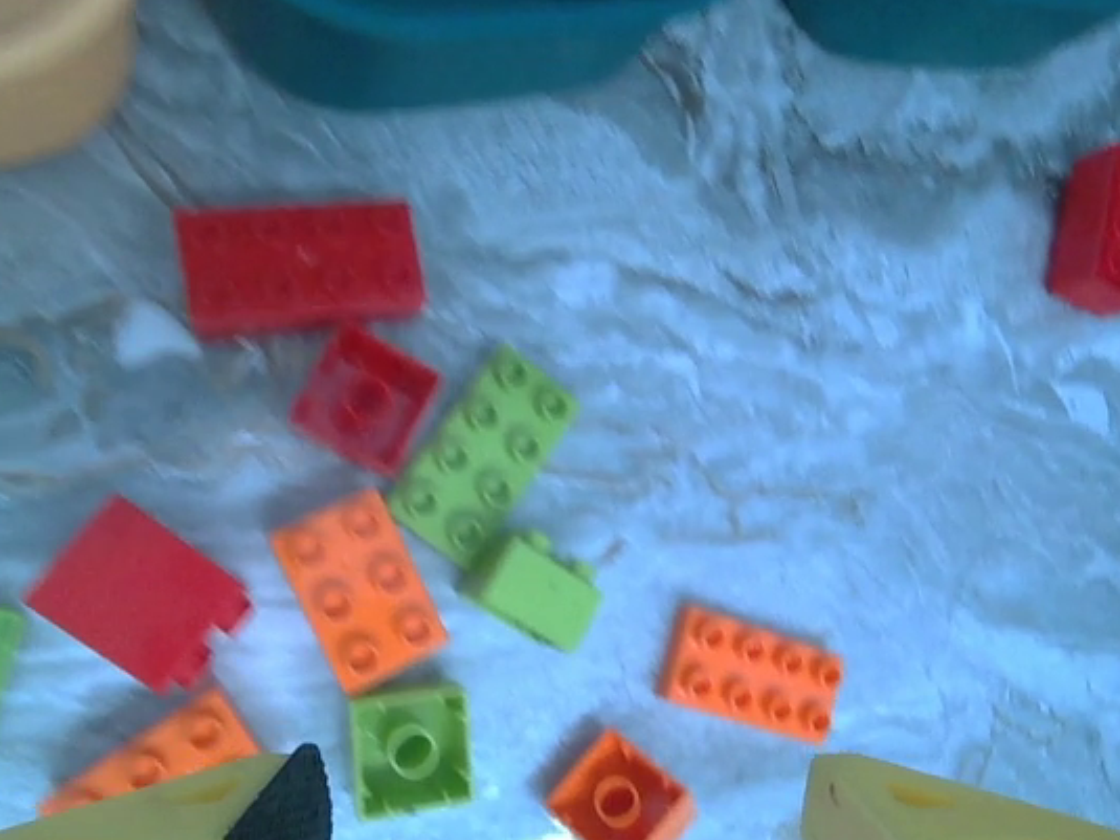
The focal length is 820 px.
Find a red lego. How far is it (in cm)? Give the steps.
Location: (130, 589)
Opposite edges: (68, 545), (210, 649)
Apparent size = sqrt((210 - 68)**2 + (649 - 545)**2) = 176 px
True size ~ 4.0 cm
Depth = focal length * true size / apparent size = 820 * 4.0 / 176 = 18.6 cm
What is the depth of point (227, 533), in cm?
22.9
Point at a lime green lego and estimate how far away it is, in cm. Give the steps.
Location: (493, 443)
Opposite edges: (423, 539), (543, 375)
Apparent size = sqrt((543 - 423)**2 + (539 - 375)**2) = 203 px
True size ~ 6.2 cm
Depth = focal length * true size / apparent size = 820 * 6.2 / 203 = 25.0 cm
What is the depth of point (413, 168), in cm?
25.6
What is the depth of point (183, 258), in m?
0.21
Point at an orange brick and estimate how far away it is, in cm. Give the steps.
Location: (344, 558)
Opposite edges: (321, 511), (401, 670)
Apparent size = sqrt((401 - 321)**2 + (670 - 511)**2) = 178 px
True size ~ 4.8 cm
Depth = focal length * true size / apparent size = 820 * 4.8 / 178 = 22.1 cm
